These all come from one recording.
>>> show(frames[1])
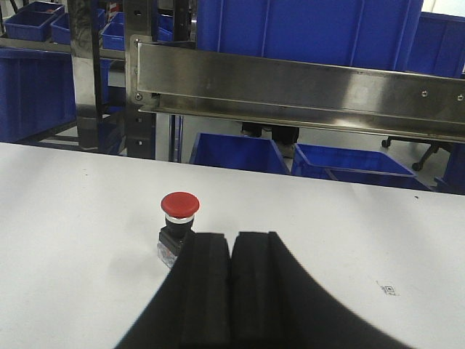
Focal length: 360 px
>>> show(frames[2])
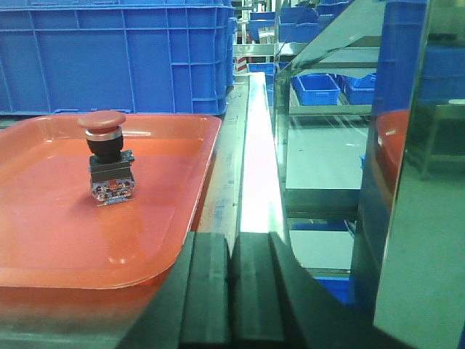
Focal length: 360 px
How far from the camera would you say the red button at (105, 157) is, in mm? 296 mm
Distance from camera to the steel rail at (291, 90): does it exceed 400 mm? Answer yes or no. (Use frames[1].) Yes
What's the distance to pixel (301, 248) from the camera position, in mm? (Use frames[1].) 418 mm
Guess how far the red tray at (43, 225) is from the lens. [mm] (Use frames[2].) 284 mm
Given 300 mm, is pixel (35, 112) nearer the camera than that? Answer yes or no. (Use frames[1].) No
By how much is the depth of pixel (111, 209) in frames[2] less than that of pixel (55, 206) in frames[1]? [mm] 131 mm
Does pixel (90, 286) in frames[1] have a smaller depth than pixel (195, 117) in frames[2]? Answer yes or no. Yes
